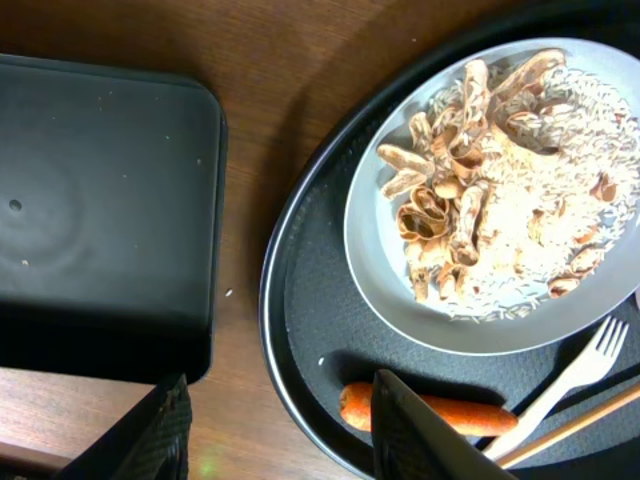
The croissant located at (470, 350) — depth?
not visible
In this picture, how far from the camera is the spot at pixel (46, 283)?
275mm
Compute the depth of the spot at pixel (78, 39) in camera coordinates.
220mm
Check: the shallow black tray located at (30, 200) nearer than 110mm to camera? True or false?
false
